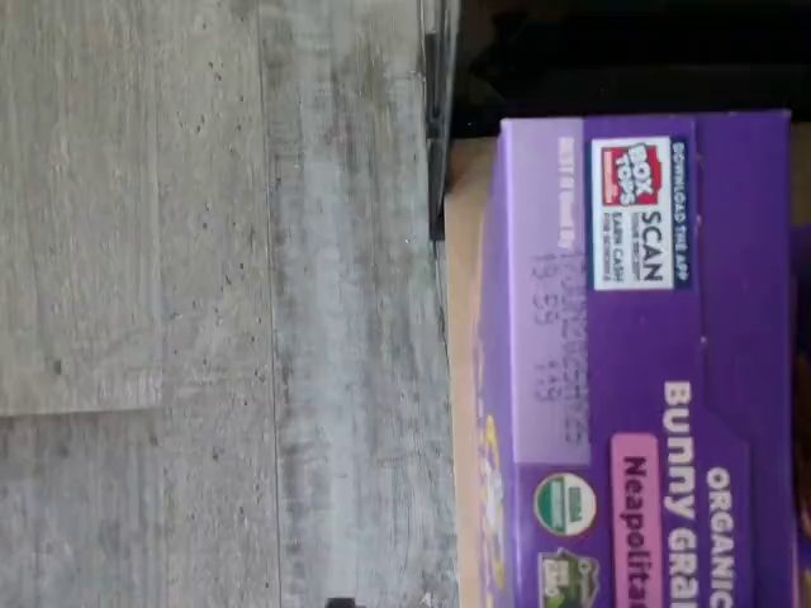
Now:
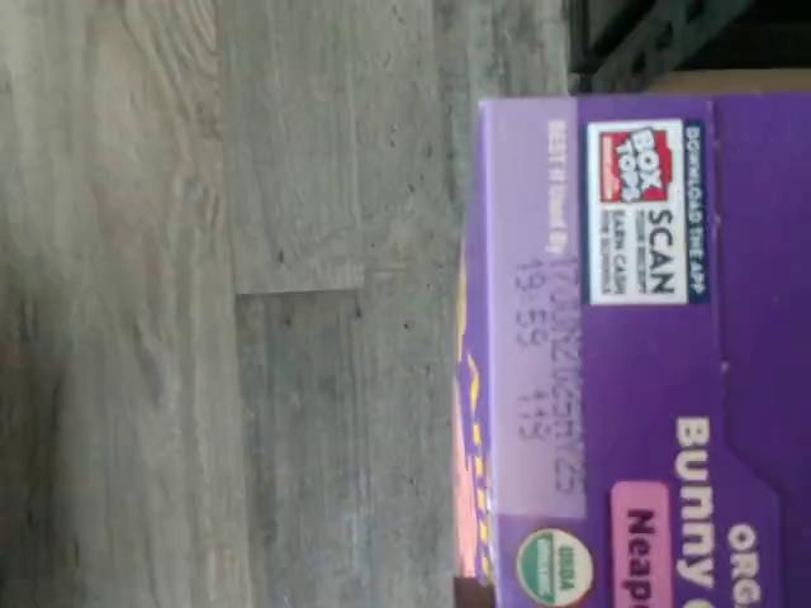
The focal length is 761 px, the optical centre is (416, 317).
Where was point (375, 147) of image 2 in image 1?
[183, 230]
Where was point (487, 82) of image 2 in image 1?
[324, 150]
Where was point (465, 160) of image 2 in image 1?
[296, 245]
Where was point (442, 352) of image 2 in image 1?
[262, 491]
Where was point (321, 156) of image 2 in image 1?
[114, 241]
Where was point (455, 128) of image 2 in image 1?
[284, 206]
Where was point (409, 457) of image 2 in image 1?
out of view
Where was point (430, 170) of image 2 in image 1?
[251, 257]
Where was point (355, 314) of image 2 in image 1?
[149, 441]
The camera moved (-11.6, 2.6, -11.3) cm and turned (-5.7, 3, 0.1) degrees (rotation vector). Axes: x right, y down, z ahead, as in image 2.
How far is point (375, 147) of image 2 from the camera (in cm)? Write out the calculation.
Match in image 1: (183, 230)
Lens distortion: small
With the camera's turn undone = (183, 230) rotated by (5.7, -3, -0.1) degrees = (134, 150)
Shift in x = 134 - 375 = -241 px
Pixels from centre = 134 - 416 = -282 px
Depth = (focal length * move right - pixels from centre * move ahead) / shift = (761 * (-11.6) - (-282) * (-11.3)) / (-241) = (-8827.6 - 3186.6) / (-241) = -12014.2 / (-241) = 49.9 cm
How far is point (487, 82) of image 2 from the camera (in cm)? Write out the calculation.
Match in image 1: (324, 150)
Lens distortion: small
With the camera's turn undone = (324, 150) rotated by (5.7, -3, -0.1) degrees = (280, 67)
Shift in x = 280 - 487 = -207 px
Pixels from centre = 280 - 416 = -136 px
Depth = (focal length * move right - pixels from centre * move ahead) / shift = (761 * (-11.6) - (-136) * (-11.3)) / (-207) = (-8827.6 - 1536.8) / (-207) = -10364.4 / (-207) = 50.1 cm
